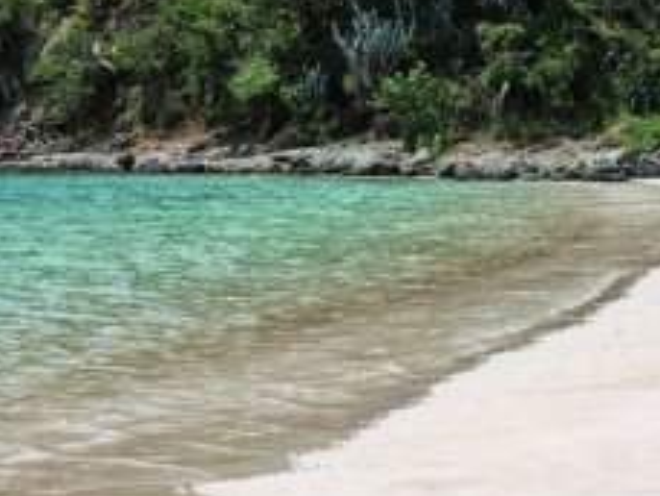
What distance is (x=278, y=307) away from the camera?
55.4ft

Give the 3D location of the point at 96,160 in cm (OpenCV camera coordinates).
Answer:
(-835, -315, 5502)

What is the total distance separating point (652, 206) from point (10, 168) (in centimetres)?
3051

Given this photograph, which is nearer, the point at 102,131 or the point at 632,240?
the point at 632,240

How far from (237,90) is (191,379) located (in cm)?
4290

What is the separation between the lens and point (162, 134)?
58.1 meters

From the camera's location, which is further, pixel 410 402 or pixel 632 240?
pixel 632 240

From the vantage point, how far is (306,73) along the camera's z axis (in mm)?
54699

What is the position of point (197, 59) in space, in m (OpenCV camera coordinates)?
(-4.87, -6.94, 56.76)

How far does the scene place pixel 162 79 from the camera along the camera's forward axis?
193 feet

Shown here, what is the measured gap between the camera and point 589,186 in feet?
130

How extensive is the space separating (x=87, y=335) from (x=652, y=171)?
30738 mm

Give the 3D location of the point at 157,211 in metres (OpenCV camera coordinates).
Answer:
(-3.59, -0.75, 31.98)

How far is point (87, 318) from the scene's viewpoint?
15789mm

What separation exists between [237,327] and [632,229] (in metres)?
11.9

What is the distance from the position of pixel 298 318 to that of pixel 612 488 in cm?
818

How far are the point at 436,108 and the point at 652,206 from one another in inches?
839

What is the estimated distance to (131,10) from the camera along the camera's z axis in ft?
203

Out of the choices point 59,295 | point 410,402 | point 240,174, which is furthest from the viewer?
point 240,174

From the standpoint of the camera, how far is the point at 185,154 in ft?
180

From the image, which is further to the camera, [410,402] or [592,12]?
[592,12]

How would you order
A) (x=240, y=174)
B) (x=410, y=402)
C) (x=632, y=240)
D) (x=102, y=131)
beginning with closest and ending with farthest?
(x=410, y=402) → (x=632, y=240) → (x=240, y=174) → (x=102, y=131)

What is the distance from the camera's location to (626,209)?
30588mm
